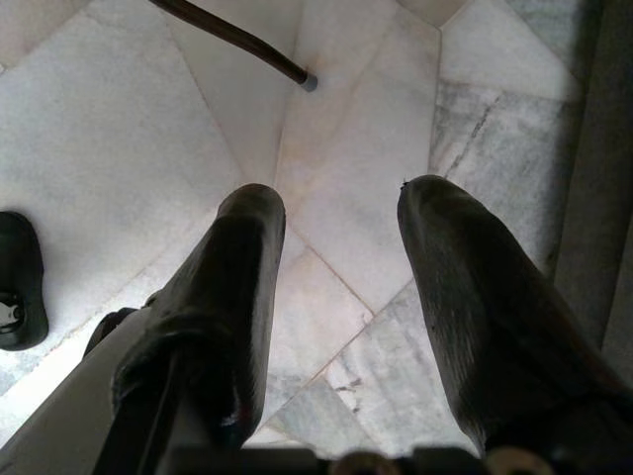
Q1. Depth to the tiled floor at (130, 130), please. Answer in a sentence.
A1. The tiled floor at (130, 130) is at a depth of 23.3 inches.

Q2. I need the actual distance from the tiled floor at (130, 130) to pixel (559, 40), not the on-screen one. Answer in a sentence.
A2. The distance of the tiled floor at (130, 130) from pixel (559, 40) is about 28.3 inches.

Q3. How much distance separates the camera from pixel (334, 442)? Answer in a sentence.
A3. Pixel (334, 442) is at a depth of 27.4 inches.

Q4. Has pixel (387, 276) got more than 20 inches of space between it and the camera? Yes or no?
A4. Yes.

